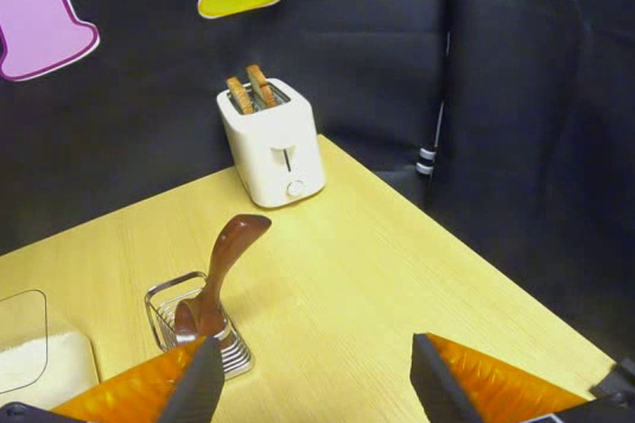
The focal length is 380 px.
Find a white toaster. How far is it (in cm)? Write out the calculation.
Position in the image: (275, 141)
Endpoints: (231, 154), (316, 129)
Apparent span = sqrt((316 - 231)**2 + (154 - 129)**2) = 89 px
Real span ~ 13.0 cm
Depth = focal length * real span / apparent span = 380 * 13.0 / 89 = 55.5 cm
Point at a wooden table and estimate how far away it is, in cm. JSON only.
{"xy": [345, 267], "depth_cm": 47.6}
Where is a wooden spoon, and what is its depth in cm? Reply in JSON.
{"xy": [226, 261], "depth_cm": 30.4}
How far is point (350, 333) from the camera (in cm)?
38.9
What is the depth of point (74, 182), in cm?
58.0
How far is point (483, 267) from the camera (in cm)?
43.0
